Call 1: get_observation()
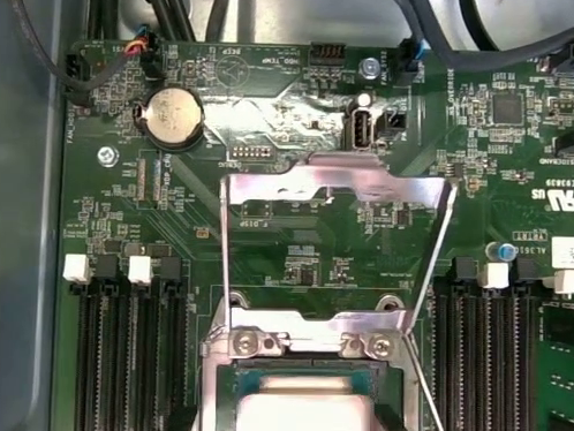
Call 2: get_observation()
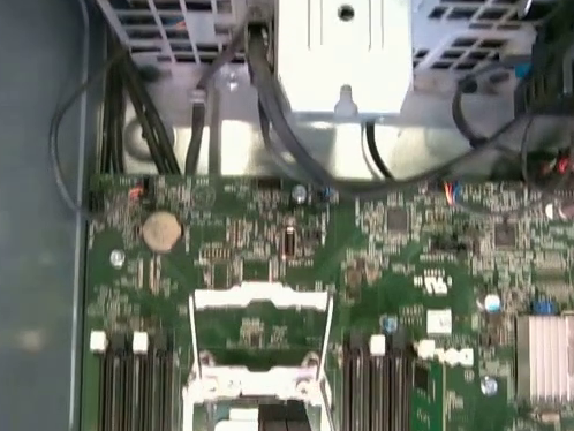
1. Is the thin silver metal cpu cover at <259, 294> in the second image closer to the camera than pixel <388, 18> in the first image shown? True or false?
false
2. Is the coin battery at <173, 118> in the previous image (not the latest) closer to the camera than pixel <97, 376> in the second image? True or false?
true
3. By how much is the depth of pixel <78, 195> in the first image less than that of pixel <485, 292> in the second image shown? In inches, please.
3.4 in
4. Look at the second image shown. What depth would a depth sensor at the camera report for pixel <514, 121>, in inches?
9.2 in
